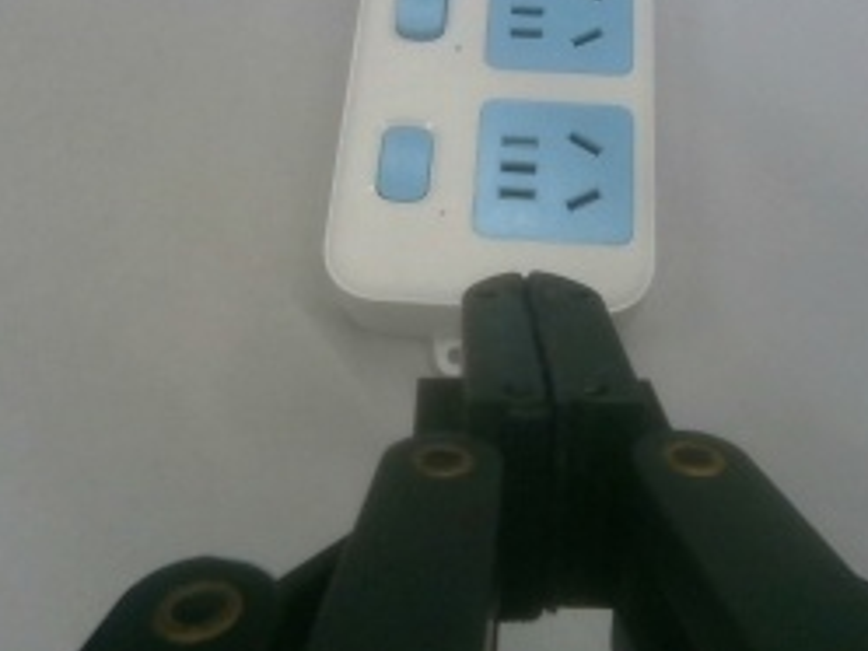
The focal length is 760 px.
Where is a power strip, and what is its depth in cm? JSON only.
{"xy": [498, 131], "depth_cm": 17.0}
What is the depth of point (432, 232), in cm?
16.3
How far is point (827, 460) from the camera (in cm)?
17.3
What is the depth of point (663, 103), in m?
0.205
